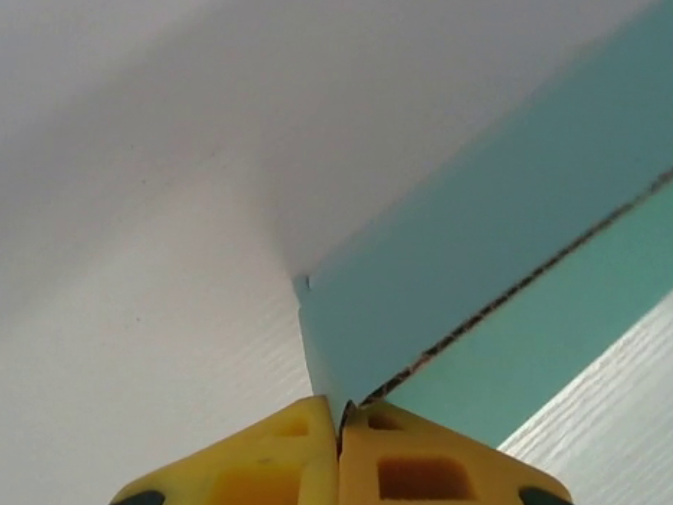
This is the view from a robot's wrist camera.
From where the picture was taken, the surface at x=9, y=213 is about 0.199 metres away.
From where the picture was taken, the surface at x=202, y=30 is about 0.204 metres away.
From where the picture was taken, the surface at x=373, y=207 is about 0.214 metres away.
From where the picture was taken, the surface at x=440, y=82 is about 0.215 metres away.
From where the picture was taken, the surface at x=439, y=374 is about 0.216 metres away.
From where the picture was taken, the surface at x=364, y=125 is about 0.212 metres away.
